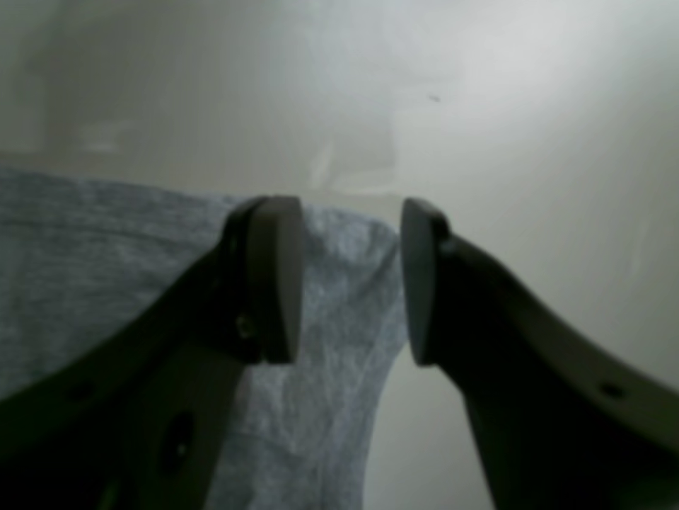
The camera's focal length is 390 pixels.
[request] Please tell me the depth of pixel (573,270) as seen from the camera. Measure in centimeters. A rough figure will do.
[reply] Around 22 cm.
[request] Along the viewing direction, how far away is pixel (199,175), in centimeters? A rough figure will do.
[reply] 17 cm from the camera.
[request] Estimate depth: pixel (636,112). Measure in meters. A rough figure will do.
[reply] 0.23 m from the camera.
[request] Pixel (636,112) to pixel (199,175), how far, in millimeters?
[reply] The distance is about 254 mm.
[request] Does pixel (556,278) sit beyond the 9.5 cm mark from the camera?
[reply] Yes
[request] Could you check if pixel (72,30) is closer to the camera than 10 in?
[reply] Yes
